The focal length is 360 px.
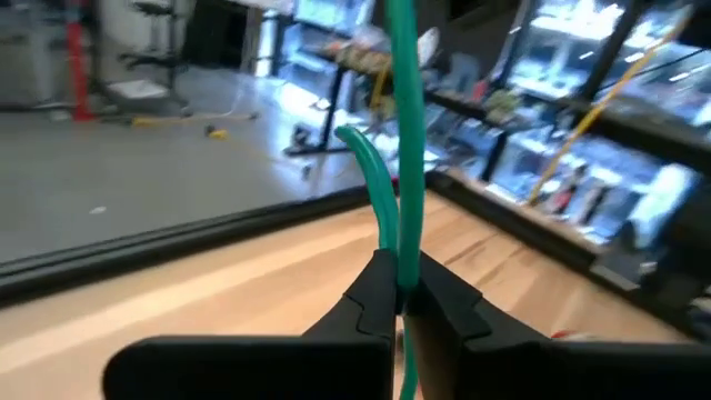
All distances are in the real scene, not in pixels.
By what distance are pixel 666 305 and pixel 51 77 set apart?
138.36 inches

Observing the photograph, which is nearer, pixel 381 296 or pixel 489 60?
pixel 381 296

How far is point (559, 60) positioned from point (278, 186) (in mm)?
2516

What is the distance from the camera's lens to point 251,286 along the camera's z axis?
32.4cm

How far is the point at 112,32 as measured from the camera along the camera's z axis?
3.57 metres

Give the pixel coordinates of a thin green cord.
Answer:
[411,135]

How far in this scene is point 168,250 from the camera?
32.0 centimetres

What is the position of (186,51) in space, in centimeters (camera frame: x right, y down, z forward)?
(-193.6, -170.6, 399.8)

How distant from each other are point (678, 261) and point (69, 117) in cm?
321.4

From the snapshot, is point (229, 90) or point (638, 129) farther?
point (229, 90)

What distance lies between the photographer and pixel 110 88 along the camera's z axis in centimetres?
274.4

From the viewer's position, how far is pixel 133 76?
3.18 metres

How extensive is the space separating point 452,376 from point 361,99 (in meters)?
3.75

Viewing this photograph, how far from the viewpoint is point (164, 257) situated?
320 mm

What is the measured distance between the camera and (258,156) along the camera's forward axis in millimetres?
2738

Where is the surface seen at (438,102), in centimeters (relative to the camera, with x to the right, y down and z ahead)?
(43.0, -54.8, 194.8)

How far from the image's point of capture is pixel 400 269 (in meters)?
0.09

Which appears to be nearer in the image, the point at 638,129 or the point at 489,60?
the point at 638,129
